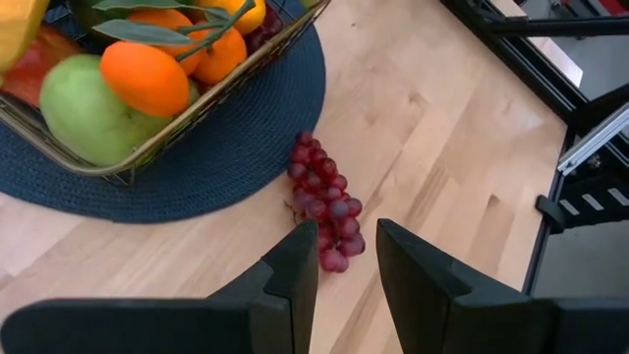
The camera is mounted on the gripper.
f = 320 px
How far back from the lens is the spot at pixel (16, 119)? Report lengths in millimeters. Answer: 151 millimeters
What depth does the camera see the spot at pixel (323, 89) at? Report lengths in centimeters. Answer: 37.8 centimeters
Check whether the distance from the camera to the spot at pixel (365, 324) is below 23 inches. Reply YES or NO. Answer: YES
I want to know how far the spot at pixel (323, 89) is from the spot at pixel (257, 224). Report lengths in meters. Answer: 0.179 meters
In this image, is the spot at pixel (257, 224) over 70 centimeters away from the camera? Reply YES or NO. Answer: NO
